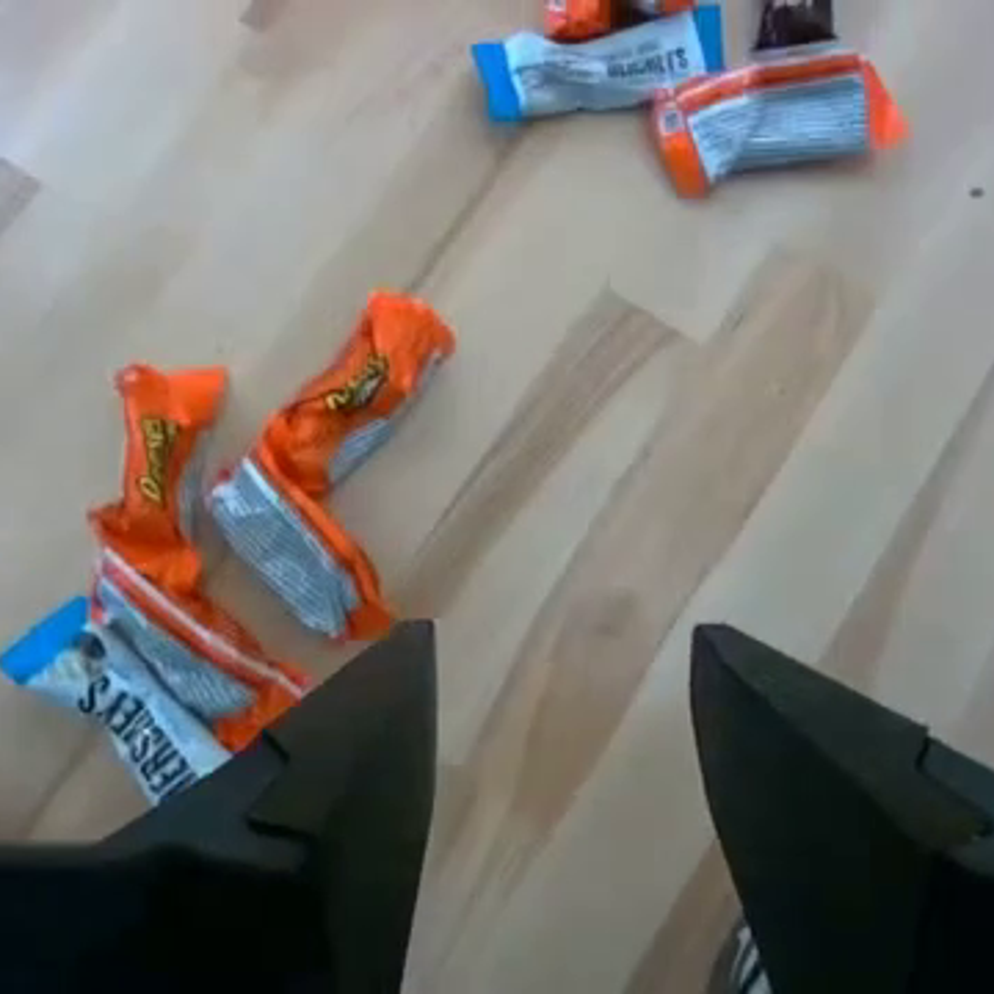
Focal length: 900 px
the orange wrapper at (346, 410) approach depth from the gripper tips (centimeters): 19.1
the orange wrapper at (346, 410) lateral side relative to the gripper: left
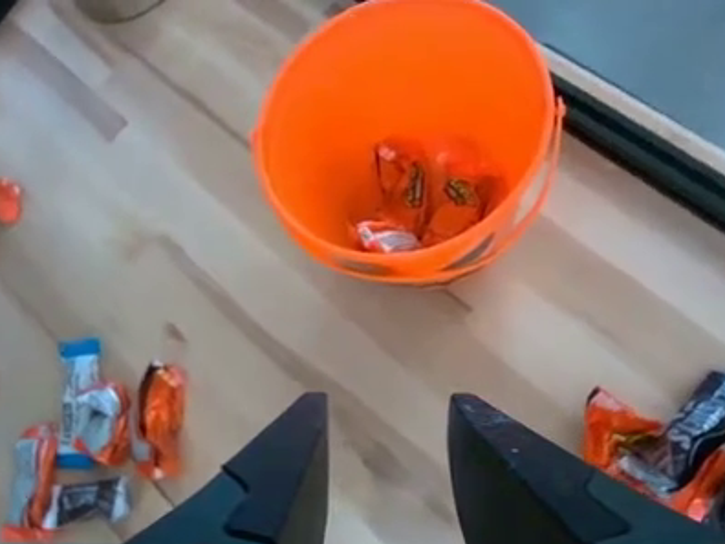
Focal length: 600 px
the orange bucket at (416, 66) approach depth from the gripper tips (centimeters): 27.3
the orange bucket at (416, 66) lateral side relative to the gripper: right
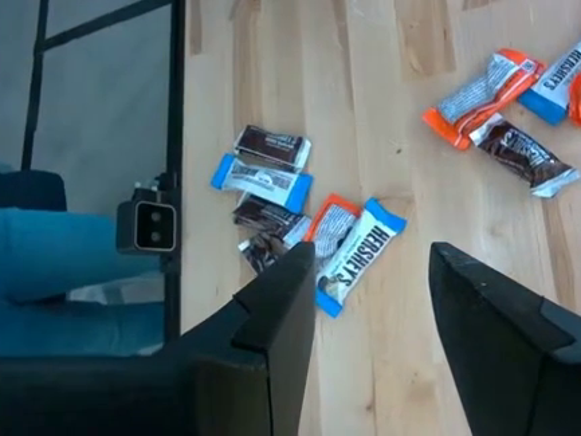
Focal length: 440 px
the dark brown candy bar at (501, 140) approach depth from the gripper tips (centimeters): 19.7
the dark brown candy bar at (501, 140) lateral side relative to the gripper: right
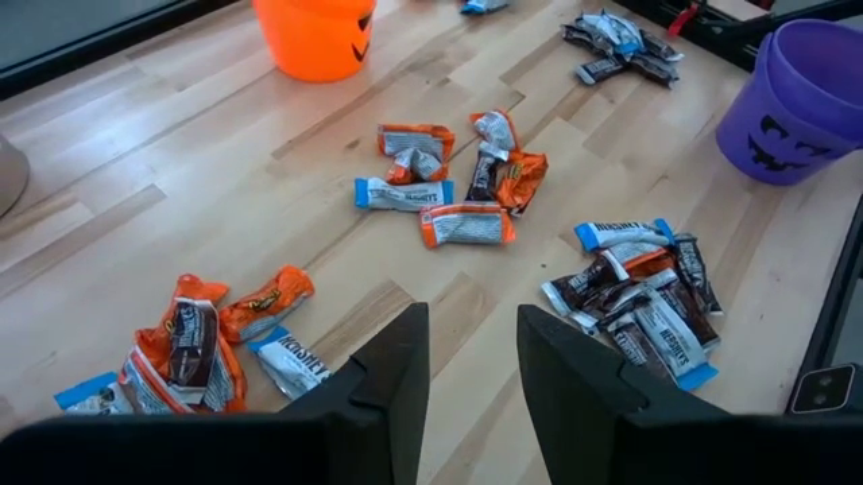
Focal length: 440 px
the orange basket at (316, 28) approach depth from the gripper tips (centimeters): 37.0
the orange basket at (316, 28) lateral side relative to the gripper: left
